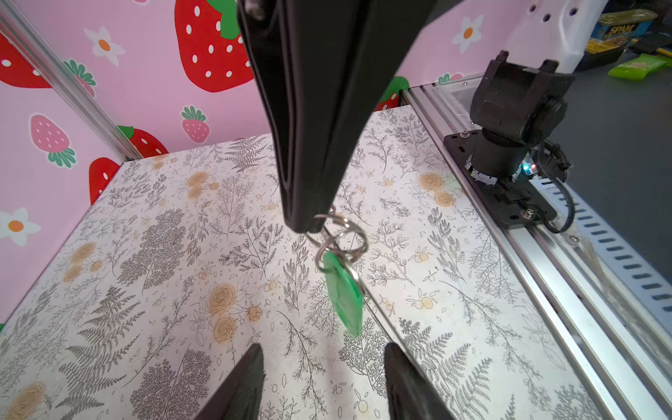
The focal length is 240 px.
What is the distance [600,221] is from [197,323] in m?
0.52

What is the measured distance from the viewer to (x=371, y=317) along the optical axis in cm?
27.2

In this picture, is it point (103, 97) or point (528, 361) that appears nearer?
point (528, 361)

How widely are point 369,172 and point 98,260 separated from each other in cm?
48.4

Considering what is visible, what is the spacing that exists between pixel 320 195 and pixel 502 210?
34.6 cm

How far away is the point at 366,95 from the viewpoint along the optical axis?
6.1 cm

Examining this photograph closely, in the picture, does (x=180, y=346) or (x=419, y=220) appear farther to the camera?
(x=419, y=220)

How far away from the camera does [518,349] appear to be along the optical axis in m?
0.23

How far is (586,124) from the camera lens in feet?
1.31

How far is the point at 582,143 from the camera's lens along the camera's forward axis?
1.238 feet

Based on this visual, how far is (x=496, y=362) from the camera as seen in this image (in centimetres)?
22.9

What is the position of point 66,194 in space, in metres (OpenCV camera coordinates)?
(-0.536, -0.052, 0.484)

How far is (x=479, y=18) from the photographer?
0.48 m

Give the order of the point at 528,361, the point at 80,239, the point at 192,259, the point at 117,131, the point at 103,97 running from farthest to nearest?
1. the point at 117,131
2. the point at 103,97
3. the point at 80,239
4. the point at 192,259
5. the point at 528,361

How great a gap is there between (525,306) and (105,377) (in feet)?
1.60

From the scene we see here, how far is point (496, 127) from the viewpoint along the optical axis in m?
0.29

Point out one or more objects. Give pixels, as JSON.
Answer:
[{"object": "keys", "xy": [343, 294]}]

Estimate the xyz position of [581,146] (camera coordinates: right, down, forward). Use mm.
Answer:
(407, -111, 374)
